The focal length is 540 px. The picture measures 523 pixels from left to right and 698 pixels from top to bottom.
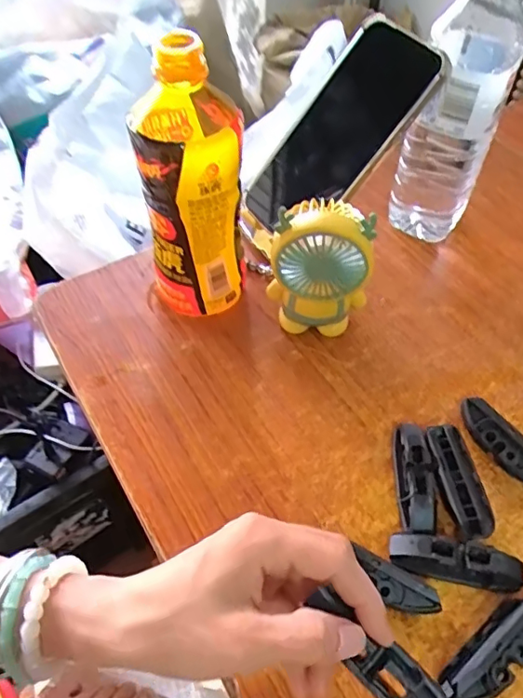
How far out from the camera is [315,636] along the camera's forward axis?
0.214m

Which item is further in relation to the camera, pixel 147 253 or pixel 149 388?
pixel 147 253

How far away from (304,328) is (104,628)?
0.843ft

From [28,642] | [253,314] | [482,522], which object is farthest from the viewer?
[253,314]

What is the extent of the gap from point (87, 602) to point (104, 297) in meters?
0.260

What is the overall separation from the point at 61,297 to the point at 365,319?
0.246 metres

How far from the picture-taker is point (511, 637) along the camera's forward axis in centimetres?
26.7

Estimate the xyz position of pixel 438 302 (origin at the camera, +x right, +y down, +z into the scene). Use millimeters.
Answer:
(145, -39, 441)

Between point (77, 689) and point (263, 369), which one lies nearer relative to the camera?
point (263, 369)

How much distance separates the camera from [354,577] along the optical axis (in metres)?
0.234

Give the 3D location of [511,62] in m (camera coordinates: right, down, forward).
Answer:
(0.172, -0.197, 0.369)

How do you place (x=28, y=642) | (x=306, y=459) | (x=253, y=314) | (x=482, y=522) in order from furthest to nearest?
(x=253, y=314), (x=306, y=459), (x=482, y=522), (x=28, y=642)

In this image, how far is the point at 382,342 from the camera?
1.352 feet

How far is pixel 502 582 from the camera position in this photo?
29.5cm

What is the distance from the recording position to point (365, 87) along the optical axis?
0.409m

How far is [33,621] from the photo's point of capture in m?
0.233

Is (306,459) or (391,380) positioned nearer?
(306,459)

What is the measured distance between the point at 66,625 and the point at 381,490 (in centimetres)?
19.5

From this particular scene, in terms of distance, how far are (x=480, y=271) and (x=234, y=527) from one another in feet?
1.098

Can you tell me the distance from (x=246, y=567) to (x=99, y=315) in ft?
0.866

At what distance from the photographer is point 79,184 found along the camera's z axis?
2.486 ft

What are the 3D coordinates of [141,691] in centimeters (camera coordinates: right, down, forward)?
(-10.5, 30.3, 47.4)

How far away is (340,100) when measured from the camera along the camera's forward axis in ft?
1.374
